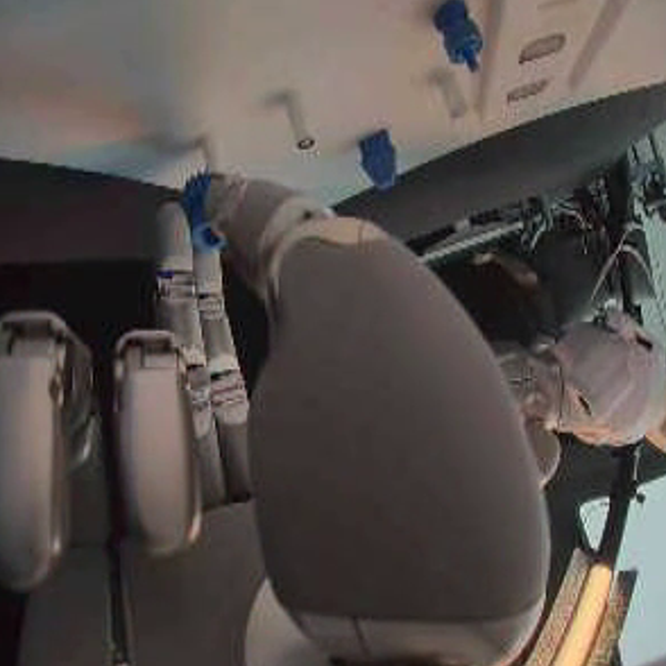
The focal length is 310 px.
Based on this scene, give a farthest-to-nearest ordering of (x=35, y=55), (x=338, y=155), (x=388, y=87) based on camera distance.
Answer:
(x=338, y=155) → (x=388, y=87) → (x=35, y=55)

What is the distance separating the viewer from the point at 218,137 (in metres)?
0.120

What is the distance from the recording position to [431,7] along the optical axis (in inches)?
3.31

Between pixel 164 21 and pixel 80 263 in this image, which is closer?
pixel 164 21

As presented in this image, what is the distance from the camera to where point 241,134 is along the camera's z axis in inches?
4.92

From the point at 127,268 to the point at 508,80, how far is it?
300 millimetres

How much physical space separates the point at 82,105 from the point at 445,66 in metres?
0.151

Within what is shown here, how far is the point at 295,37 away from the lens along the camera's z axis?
0.084m

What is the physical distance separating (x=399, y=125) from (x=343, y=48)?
0.264ft

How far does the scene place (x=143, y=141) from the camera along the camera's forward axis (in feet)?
0.325

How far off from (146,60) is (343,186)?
18.3 cm

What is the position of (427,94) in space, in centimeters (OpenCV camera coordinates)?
(5.3, -9.8, 13.9)

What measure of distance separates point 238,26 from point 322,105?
6.1cm

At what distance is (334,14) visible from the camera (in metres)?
0.079

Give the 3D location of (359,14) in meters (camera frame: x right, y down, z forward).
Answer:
(0.013, -0.085, 0.082)

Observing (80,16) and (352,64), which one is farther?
(352,64)

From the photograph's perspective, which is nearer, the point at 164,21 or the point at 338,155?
the point at 164,21

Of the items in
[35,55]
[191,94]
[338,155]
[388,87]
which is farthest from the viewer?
[338,155]

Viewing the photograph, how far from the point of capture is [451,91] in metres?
0.127

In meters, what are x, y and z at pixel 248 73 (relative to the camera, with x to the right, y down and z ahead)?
(-0.028, -0.075, 0.092)

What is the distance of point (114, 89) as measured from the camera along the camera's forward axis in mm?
69

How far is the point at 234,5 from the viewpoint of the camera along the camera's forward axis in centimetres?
6.4
